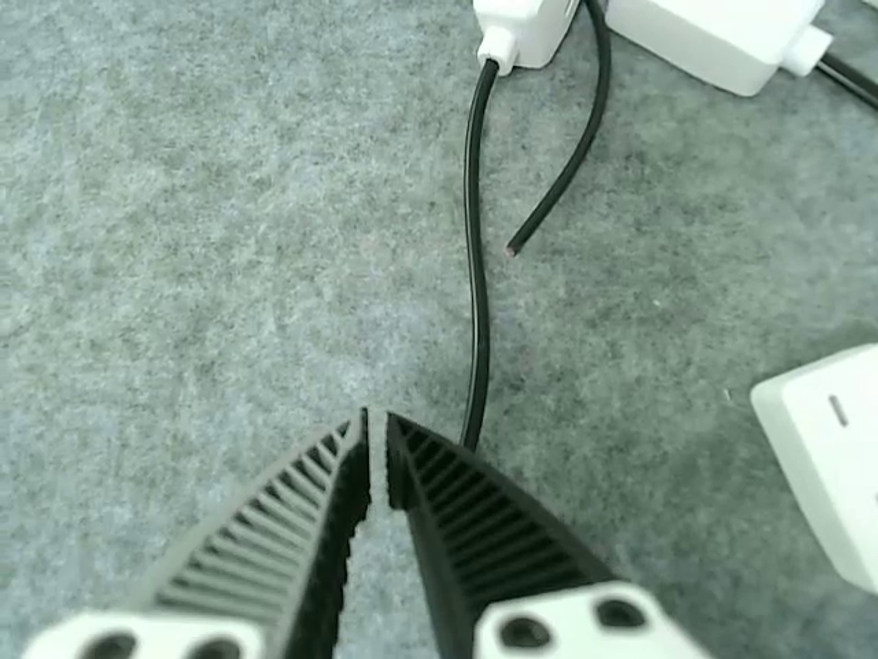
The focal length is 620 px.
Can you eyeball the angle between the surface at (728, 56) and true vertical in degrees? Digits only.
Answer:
0
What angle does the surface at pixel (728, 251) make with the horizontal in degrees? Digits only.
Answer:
0
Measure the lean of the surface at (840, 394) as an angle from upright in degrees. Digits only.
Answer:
88
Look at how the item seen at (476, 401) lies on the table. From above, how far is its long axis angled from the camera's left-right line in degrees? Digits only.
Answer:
87
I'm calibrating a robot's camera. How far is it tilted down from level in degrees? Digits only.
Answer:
76
